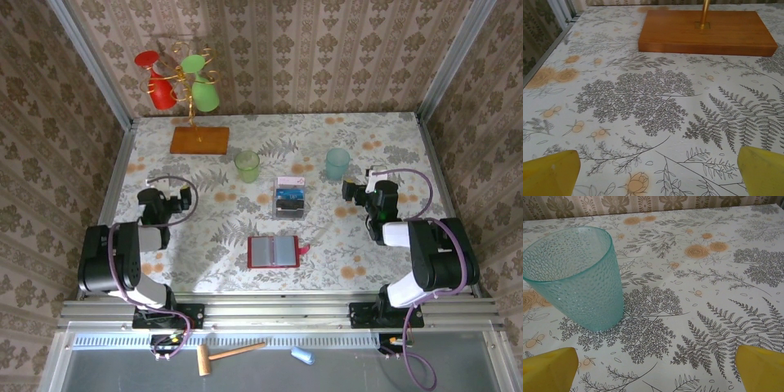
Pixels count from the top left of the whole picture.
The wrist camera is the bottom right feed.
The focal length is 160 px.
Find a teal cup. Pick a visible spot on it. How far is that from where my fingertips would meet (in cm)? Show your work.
Where the fingertips would meet: at (656, 354), depth ≈ 9.3 cm
Teal cup: at (576, 277), depth ≈ 11.0 cm
Ahead = object depth - fingertip depth = 11.0 - 9.3 = 1.7 cm
Right of the fingertips ≈ -5.6 cm
Down from the fingertips ≈ -4.7 cm
Total distance = √(ahead² + right² + down²) = √(1.7² + (-5.6)² + (-4.7)²) = 7.5 cm
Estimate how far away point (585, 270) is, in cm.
11.2
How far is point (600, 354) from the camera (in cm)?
17.2
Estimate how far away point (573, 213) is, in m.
0.41
